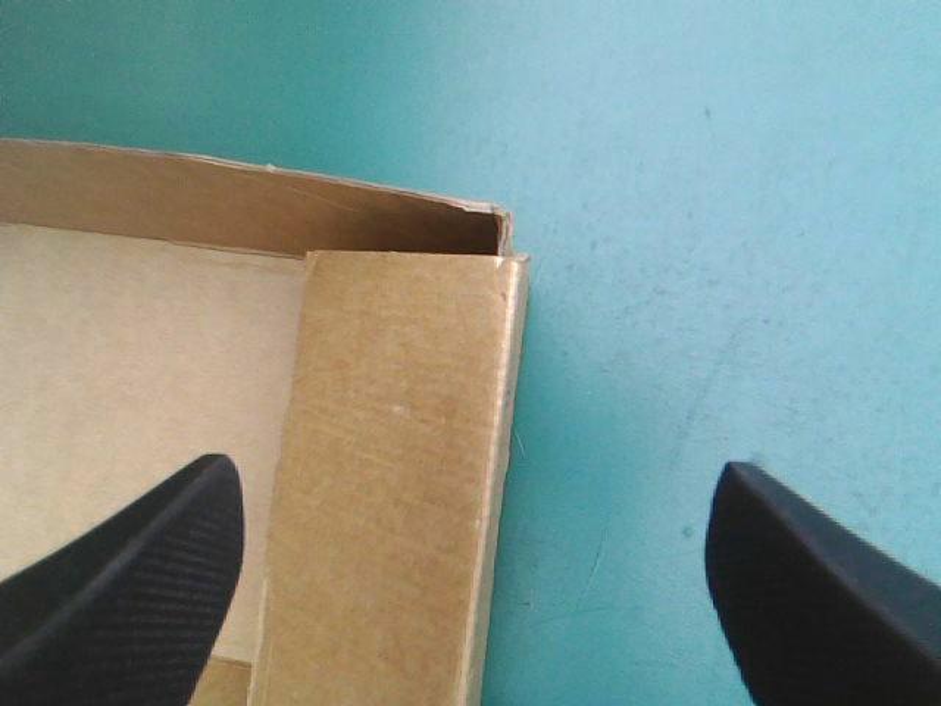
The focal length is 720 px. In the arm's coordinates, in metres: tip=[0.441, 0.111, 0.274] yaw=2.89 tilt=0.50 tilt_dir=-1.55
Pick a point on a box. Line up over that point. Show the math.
Box: pixel (318, 330)
Spot straight below the gripper: (533, 446)
Offset right in the picture ≈ -0.068 m
Offset up in the picture ≈ 0.040 m
Picture right, in the arm's axes = (cos(yaw), sin(yaw)) = (cos(2.89), sin(2.89)) = (-0.969, 0.249)
Picture up, in the arm's axes = (-sin(yaw), cos(yaw)) = (-0.249, -0.969)
Move = offset right · picture right + offset up · picture up = -0.068 · (-0.969, 0.249) + 0.040 · (-0.249, -0.969) = (0.056, -0.056) m
New position = tip + move = (0.441, 0.111) + (0.056, -0.056) = (0.497, 0.055) m
Length of the move = √(0.056² + (-0.056)²) = 0.079 m
Lined up to begin with (within 0.02 m)? 0.079 ≥ 0.02, so no
